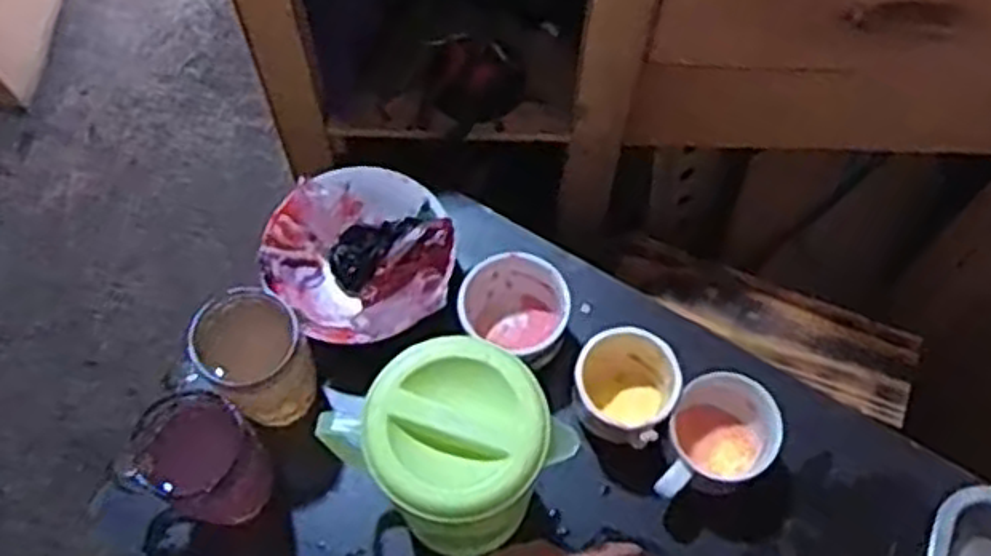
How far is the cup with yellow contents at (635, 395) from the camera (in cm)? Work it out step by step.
Opposite edges: (631, 325), (631, 447)
Actual span ≈ 9.4 cm
Apparent span = 447 - 325 = 122 px
Focal length ≈ 930 px
Depth = focal length · actual span / apparent span = 930 · 9.4 / 122 = 71.7 cm
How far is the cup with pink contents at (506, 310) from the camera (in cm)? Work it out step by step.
Opposite edges: (466, 274), (566, 328)
Actual span ≈ 9.2 cm
Apparent span = √((566 - 466)² + (328 - 274)²) = 114 px
Depth = focal length · actual span / apparent span = 930 · 9.2 / 114 = 75.1 cm
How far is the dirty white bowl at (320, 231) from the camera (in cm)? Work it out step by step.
Opposite edges: (257, 254), (455, 254)
Actual span ≈ 16.3 cm
Apparent span = 455 - 257 = 198 px
Depth = focal length · actual span / apparent span = 930 · 16.3 / 198 = 76.6 cm
